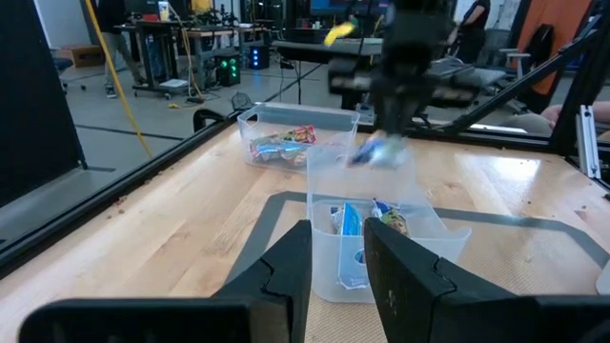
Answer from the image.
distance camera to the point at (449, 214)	43.1 centimetres
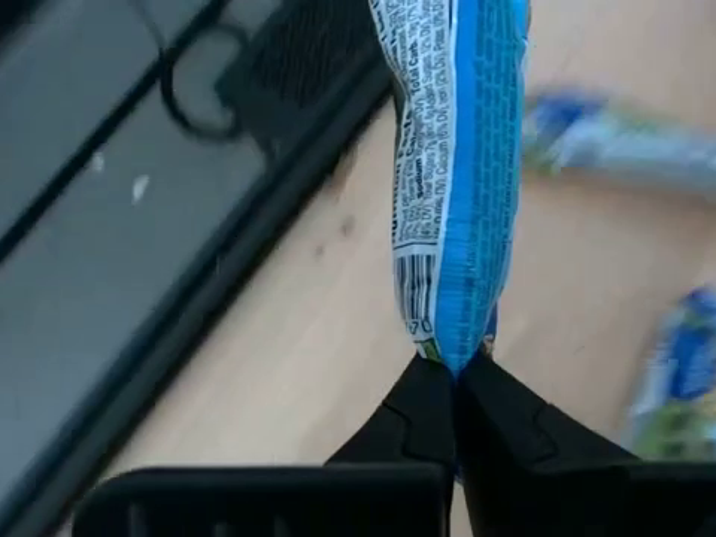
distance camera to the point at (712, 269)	17.8 centimetres
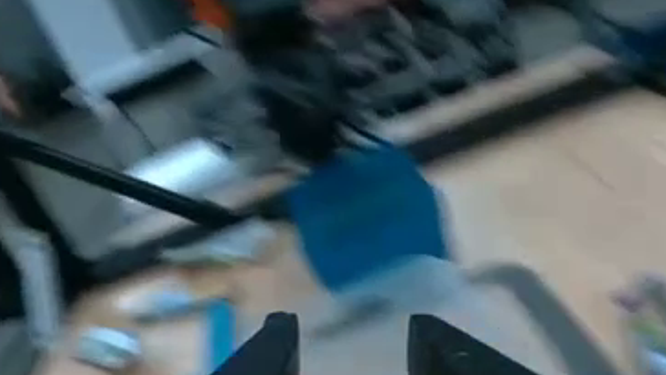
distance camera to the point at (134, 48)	494.4 centimetres
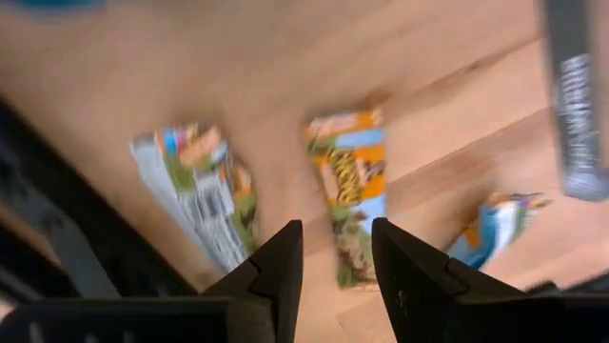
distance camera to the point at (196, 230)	17.0 centimetres
